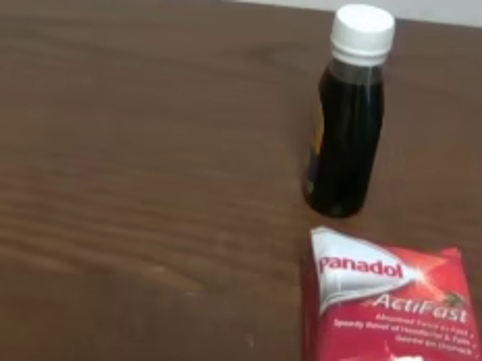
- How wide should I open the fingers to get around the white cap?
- Around 2.8 cm across.
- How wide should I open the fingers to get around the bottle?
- Around 3.1 cm across.
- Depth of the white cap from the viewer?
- Looks like 31.8 cm.
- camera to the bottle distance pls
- 34.6 cm, roughly.
